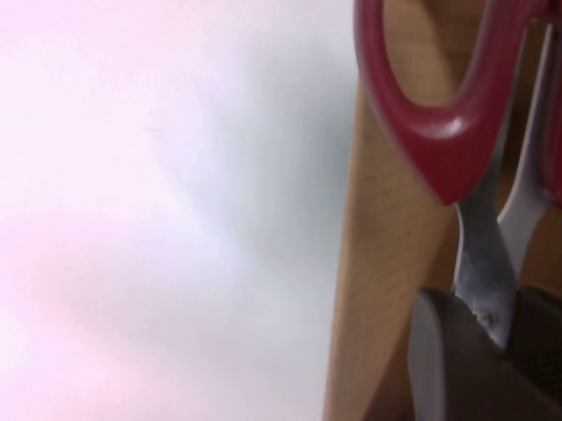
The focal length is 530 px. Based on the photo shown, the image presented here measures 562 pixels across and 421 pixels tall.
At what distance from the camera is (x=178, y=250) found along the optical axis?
240mm

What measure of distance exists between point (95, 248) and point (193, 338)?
6.8 centimetres

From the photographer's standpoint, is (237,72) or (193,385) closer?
(237,72)

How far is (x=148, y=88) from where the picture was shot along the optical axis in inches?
8.61

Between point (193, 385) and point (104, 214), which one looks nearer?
point (104, 214)

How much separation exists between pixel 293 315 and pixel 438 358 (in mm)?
178

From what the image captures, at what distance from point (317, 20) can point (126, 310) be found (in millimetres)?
144

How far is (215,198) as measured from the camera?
0.780ft

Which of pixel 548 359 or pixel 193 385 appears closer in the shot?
pixel 548 359

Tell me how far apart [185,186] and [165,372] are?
8.8cm

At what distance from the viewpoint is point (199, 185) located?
0.237 m

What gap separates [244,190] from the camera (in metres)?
0.236

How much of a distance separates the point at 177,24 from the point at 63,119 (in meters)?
0.060

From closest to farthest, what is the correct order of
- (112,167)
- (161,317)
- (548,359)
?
(548,359) → (112,167) → (161,317)

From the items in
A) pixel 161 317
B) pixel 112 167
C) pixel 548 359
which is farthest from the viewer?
pixel 161 317

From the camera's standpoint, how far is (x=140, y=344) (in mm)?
237

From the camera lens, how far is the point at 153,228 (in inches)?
9.12

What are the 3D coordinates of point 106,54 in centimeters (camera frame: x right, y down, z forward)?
(-6.6, -6.0, 20.6)

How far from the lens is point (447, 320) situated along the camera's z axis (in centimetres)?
9.4

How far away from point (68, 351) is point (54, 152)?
80 mm

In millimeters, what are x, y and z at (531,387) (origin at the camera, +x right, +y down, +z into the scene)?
(34, 24, 73)

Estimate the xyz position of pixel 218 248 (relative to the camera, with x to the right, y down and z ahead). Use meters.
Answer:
(-0.029, 0.017, 0.244)

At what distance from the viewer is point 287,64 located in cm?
21.8
